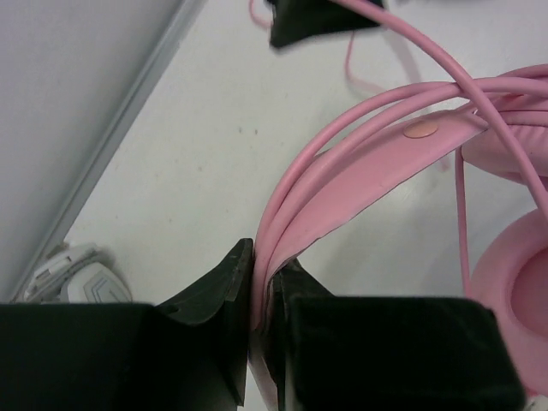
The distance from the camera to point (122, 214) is 22.6in.
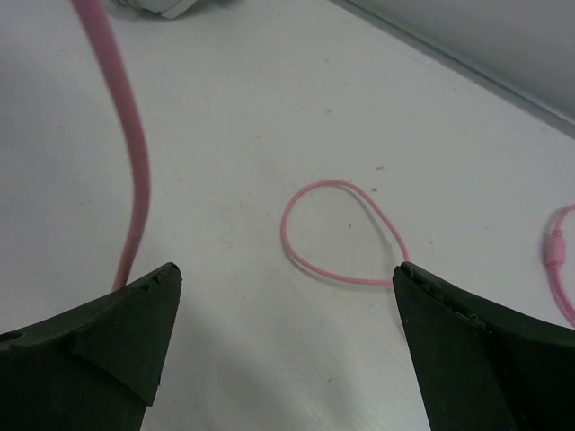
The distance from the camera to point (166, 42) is 16.9in.
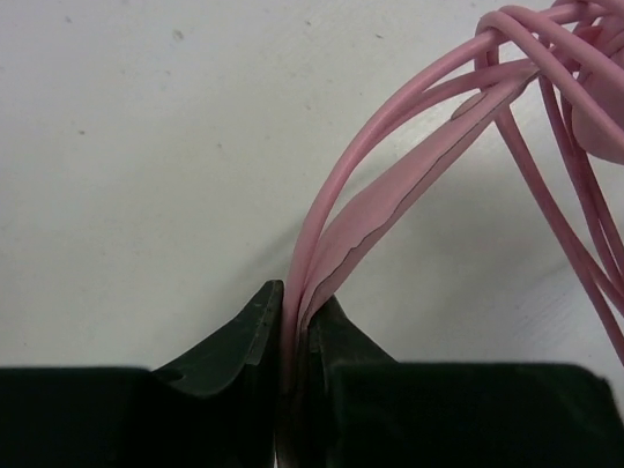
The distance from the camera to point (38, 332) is 13.1in.
